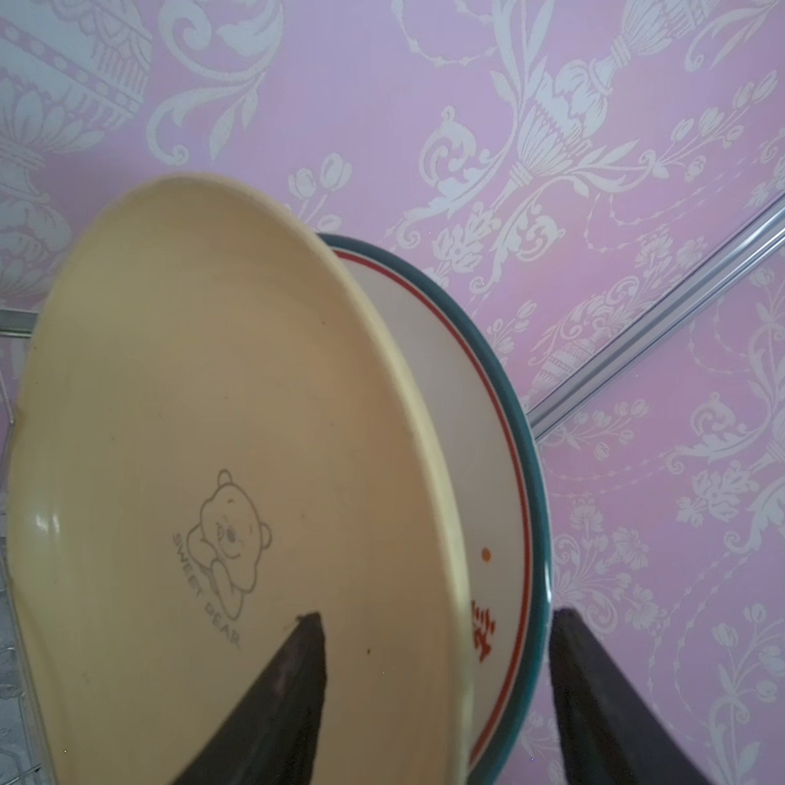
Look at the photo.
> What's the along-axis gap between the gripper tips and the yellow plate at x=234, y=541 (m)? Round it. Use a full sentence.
Along where the gripper points, the separation between its tips and the yellow plate at x=234, y=541 is 0.05 m.
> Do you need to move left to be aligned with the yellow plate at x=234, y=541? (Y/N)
Y
